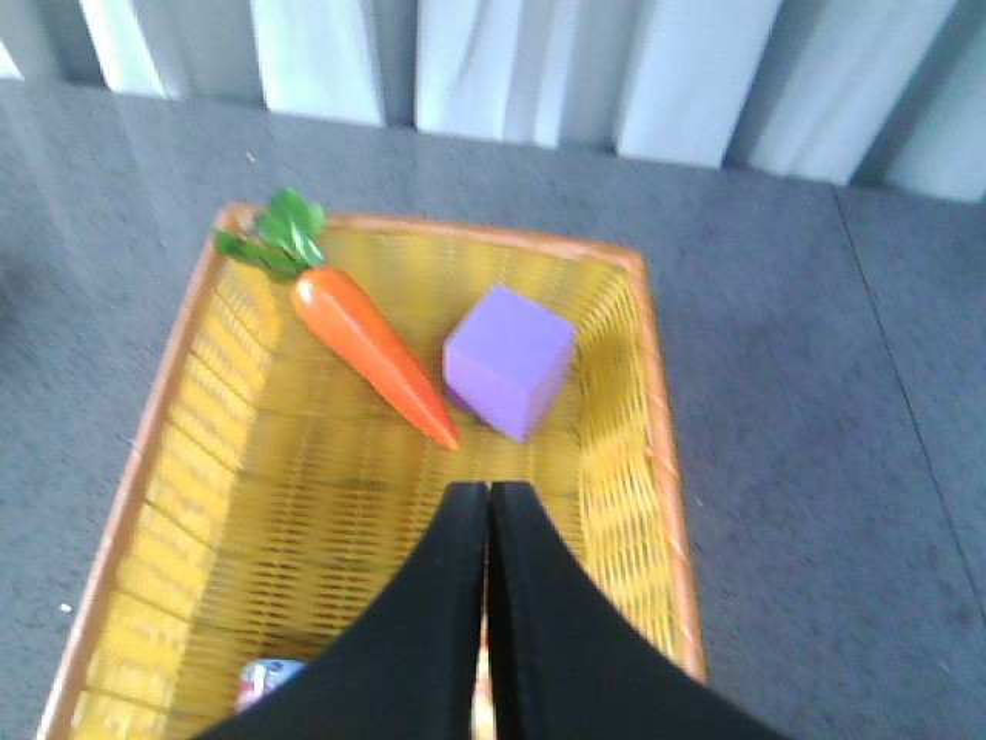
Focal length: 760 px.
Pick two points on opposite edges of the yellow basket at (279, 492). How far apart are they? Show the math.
Actual size ≈ 29.5 cm
Opposite edges: (119, 493), (670, 429)
Size in the image = √((670 - 119)² + (493 - 429)²) = 555 px
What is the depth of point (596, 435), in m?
0.488
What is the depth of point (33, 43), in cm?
64.7
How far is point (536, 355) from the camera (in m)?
0.460
